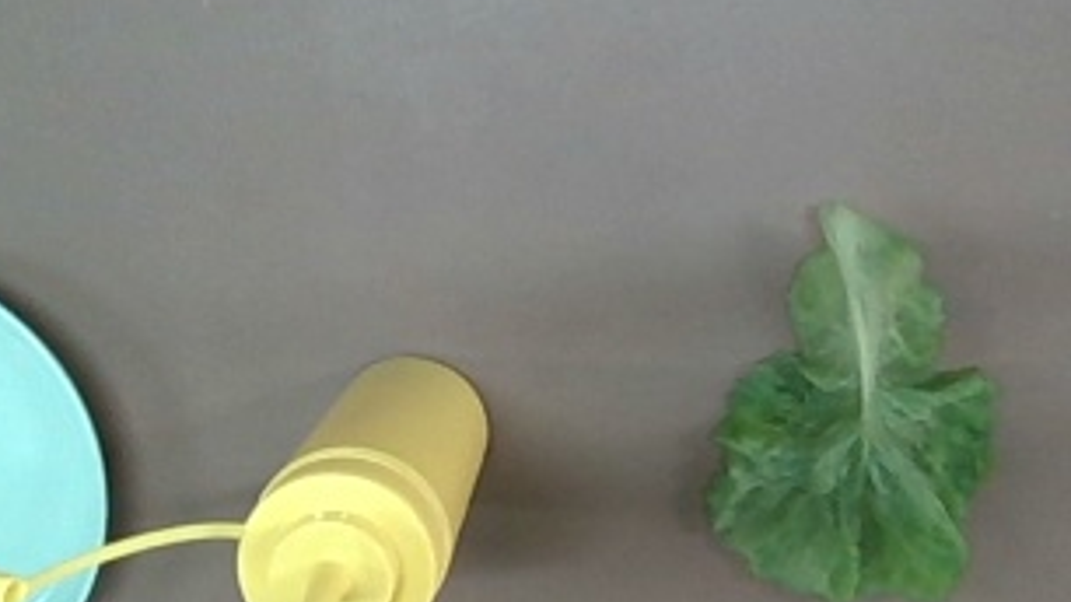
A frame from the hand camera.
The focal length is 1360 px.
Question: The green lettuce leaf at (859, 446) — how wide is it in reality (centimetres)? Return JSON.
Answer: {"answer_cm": 10.9}

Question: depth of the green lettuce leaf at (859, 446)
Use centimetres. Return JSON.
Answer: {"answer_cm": 55.4}

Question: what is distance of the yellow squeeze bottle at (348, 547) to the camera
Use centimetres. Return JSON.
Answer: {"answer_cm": 40.1}

